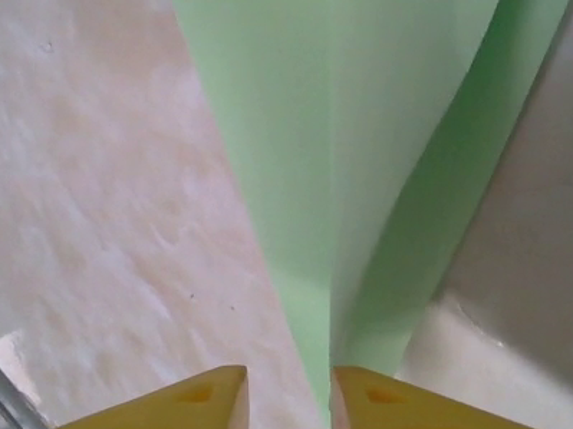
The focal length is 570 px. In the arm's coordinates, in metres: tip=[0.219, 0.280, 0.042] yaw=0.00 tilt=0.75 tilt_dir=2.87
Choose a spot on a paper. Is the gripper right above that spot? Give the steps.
Paper: pixel (359, 46)
Where the gripper would land: (389, 324)
Gap right in the image ≈ -0.009 m
Gap up in the image ≈ 0.055 m
Image right, in the arm's axes = (cos(yaw), sin(yaw)) = (cos(0.00), sin(0.00)) = (1.000, 0.000)
Image up, in the arm's axes = (-sin(yaw), cos(yaw)) = (0.000, 1.000)
Move = gap right * image right + gap up * image up = -0.009 * (1.000, 0.000) + 0.055 * (0.000, 1.000) = (-0.009, 0.055) m
Target = tip + move = (0.219, 0.280) + (-0.009, 0.055) = (0.210, 0.335) m
Distance to move = sqrt((-0.009)^2 + 0.055^2) = 0.056 m
Lined up (within 0.02 m)? 0.056 >= 0.02, so no
